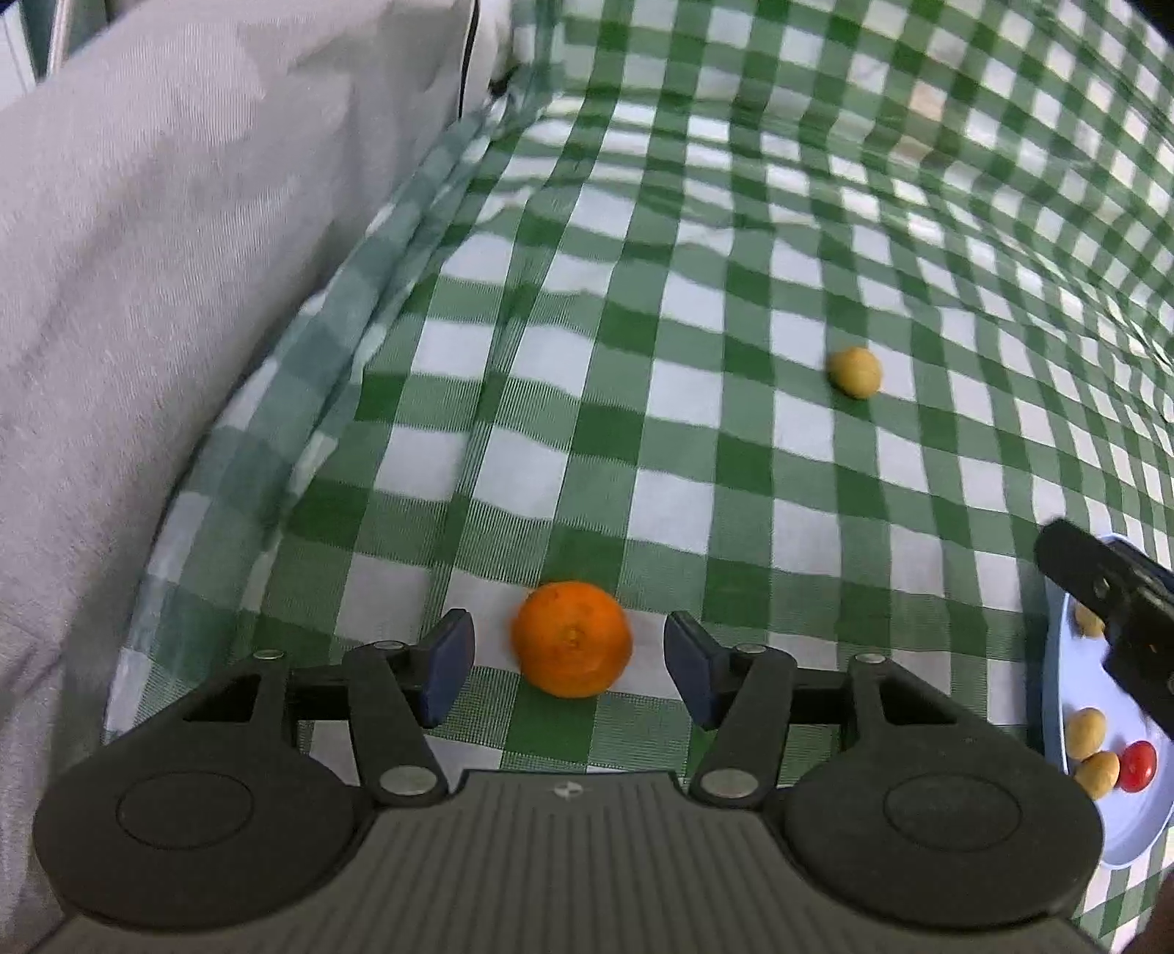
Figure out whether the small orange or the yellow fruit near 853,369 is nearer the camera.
the small orange

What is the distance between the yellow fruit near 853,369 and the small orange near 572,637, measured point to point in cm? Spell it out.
twenty centimetres

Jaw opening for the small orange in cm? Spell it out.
four centimetres

